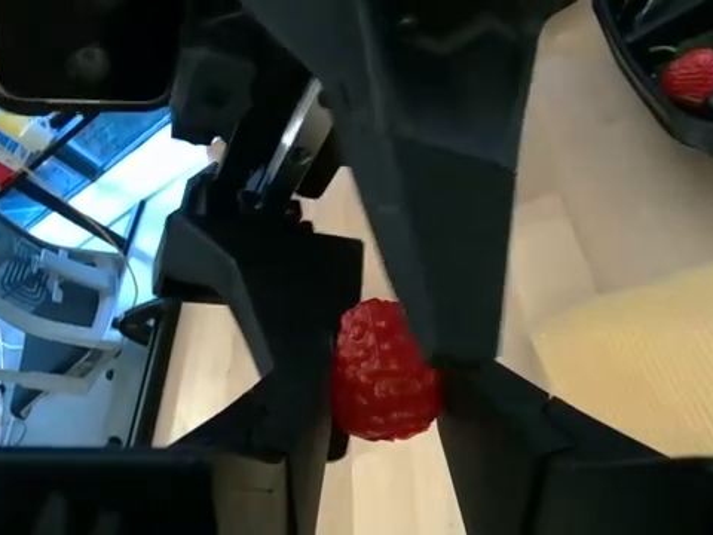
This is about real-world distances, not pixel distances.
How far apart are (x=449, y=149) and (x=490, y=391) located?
1.51 inches

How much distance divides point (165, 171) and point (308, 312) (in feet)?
11.081

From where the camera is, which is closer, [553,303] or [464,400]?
[464,400]

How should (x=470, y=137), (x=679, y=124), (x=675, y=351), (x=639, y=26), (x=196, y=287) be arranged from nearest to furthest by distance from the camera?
(x=470, y=137) → (x=196, y=287) → (x=675, y=351) → (x=679, y=124) → (x=639, y=26)

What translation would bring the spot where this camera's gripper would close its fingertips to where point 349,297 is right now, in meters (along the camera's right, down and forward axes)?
(-0.009, -0.011, 0.028)

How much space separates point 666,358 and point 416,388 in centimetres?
20.7

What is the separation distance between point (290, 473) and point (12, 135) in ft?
8.003

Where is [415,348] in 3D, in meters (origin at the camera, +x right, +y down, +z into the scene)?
(0.011, 0.016, 0.094)

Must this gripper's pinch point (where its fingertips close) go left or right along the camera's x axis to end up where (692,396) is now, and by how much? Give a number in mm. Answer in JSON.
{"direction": "right", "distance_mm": 154}

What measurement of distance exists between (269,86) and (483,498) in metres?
0.117

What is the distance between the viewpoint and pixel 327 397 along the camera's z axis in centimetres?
8.8

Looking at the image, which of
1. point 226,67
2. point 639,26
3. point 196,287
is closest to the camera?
point 226,67

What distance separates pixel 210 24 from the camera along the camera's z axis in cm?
12.6

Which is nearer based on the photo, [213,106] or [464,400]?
[464,400]

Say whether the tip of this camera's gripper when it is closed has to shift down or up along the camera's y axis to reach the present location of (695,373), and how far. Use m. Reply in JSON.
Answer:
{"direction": "down", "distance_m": 0.031}

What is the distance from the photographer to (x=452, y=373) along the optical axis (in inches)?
3.53

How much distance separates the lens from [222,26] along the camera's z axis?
127mm

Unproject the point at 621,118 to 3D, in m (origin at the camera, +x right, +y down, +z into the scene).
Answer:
(0.195, -0.110, 0.359)

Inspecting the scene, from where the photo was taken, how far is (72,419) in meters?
2.203

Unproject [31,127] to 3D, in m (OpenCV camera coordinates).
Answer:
(-1.348, -0.582, 1.940)

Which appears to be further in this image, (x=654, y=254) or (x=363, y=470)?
(x=363, y=470)

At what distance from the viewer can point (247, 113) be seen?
142 millimetres

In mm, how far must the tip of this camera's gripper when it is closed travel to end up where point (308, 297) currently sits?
33

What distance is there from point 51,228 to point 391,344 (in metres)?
3.208

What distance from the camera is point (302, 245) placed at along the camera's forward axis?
0.477 feet

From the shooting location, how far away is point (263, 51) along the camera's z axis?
13.1cm

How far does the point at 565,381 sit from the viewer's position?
24.6 centimetres
